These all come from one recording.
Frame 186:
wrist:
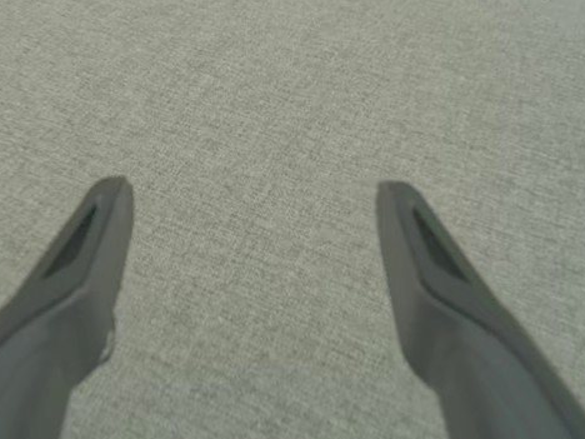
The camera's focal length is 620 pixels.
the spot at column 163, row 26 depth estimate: 24 centimeters
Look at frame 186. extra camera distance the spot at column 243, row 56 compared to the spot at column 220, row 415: 9 centimeters
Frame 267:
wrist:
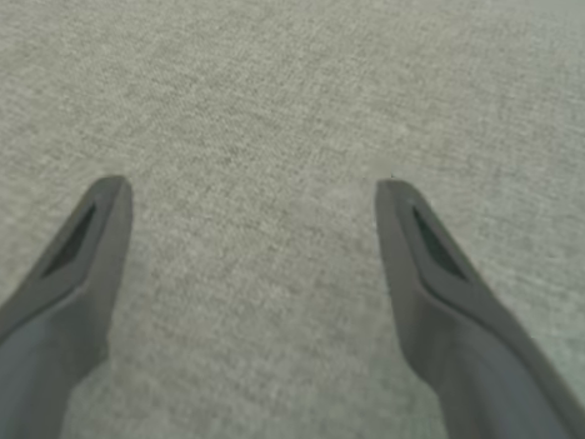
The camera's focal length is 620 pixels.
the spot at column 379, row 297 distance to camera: 11 centimeters
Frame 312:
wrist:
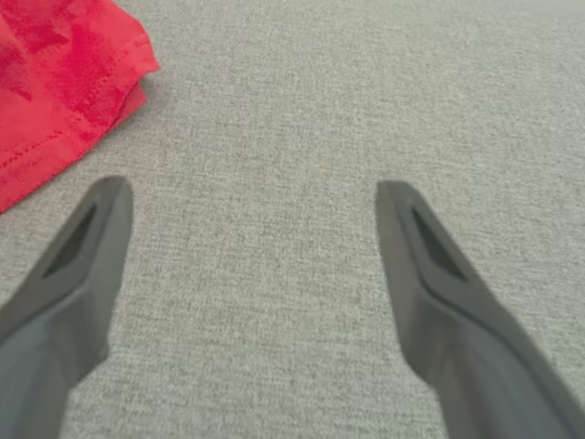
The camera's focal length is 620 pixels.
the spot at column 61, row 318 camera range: 8 centimeters
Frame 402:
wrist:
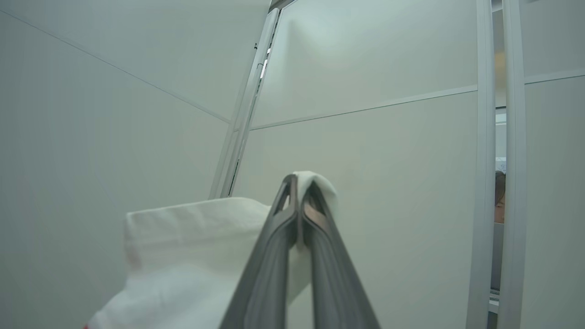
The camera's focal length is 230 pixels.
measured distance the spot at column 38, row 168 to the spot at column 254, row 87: 59 centimeters
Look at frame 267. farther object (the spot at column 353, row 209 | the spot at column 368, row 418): the spot at column 353, row 209
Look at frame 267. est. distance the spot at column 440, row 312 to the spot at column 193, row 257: 5 centimeters
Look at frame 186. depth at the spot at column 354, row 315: 17 centimeters
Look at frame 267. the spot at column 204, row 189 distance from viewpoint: 12 centimeters
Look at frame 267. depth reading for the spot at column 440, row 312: 8 centimeters
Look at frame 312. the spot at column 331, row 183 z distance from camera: 23 centimeters
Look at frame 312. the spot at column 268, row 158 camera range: 24 centimeters
